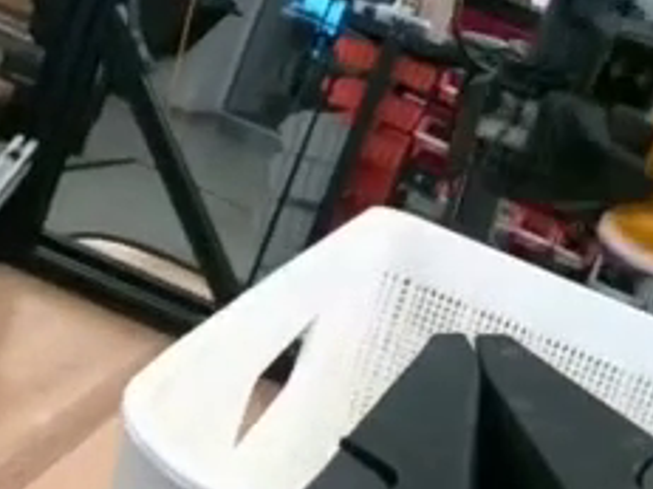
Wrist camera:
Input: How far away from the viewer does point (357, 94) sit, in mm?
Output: 2550 millimeters
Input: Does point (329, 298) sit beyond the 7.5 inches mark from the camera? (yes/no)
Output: yes
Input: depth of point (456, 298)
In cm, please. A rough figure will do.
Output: 39 centimeters
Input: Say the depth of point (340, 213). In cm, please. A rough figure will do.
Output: 257 centimeters
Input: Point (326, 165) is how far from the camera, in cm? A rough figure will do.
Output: 259 centimeters
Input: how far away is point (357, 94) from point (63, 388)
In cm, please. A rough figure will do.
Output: 204 centimeters
